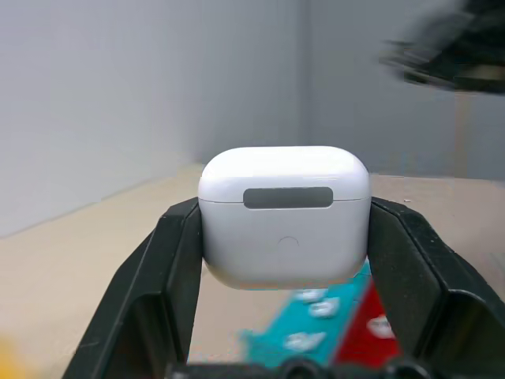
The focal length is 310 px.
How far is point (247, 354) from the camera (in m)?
0.267
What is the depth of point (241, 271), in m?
0.089
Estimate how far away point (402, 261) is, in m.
0.071
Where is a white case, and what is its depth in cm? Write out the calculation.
Position in the image: (285, 209)
Endpoints: (202, 218), (369, 216)
Apparent size = sqrt((369 - 202)^2 + (218 - 216)^2) = 167 px
True size: about 4.8 cm
Distance from the camera = focal length * true size / apparent size = 310 * 4.8 / 167 = 8.9 cm
